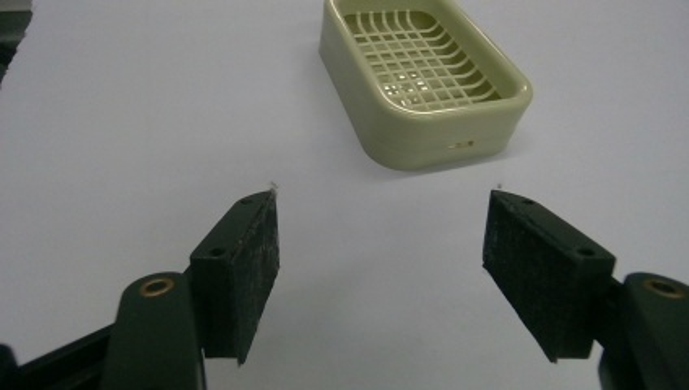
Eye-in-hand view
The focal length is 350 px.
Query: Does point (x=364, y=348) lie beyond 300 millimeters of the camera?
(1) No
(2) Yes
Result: 1
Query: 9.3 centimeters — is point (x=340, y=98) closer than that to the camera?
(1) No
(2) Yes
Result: 1
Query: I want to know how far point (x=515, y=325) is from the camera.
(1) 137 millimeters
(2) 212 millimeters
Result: 1
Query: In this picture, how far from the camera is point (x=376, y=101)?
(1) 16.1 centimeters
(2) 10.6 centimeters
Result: 1
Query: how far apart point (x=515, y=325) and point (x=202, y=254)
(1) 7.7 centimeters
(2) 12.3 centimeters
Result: 2
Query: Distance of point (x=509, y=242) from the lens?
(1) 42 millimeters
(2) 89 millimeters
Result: 2
